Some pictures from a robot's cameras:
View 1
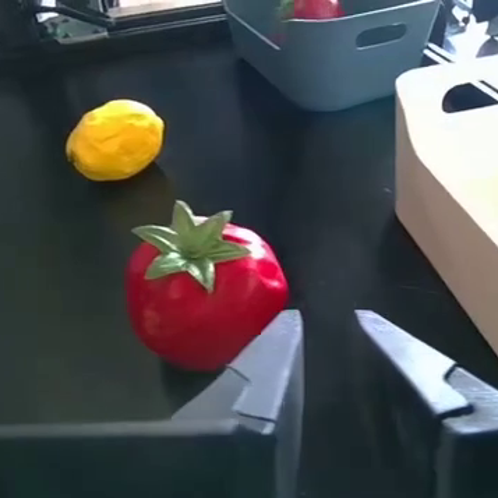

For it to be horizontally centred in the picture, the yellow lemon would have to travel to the right.
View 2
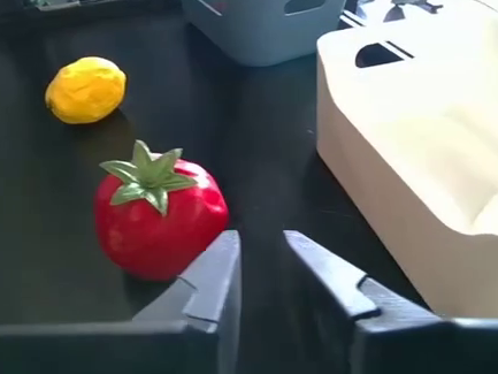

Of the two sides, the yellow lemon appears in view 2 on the left.
